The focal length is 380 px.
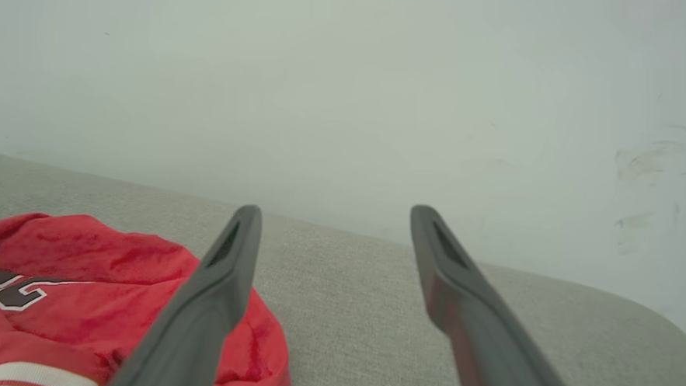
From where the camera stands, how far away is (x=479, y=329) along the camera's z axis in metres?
0.07

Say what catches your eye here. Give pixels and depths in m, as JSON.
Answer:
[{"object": "pale wall", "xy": [333, 36], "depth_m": 0.547}]

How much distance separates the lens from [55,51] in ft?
2.11

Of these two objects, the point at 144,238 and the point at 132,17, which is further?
the point at 132,17

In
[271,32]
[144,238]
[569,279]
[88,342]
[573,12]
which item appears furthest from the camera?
[569,279]

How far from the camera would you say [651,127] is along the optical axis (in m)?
0.52

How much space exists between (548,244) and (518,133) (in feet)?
0.62

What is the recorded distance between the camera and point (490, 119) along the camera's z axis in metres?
0.55

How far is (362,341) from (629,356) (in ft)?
0.80

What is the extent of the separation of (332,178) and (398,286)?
0.30m

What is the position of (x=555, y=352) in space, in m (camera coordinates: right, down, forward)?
(0.178, 0.134, 0.319)

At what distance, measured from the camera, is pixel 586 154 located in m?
0.54

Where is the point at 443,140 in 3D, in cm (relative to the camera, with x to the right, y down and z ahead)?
(15.1, -7.9, 57.3)

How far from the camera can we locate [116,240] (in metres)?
0.29

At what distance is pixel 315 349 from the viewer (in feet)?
0.90

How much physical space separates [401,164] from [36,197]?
1.562 feet

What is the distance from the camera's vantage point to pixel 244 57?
0.58 meters
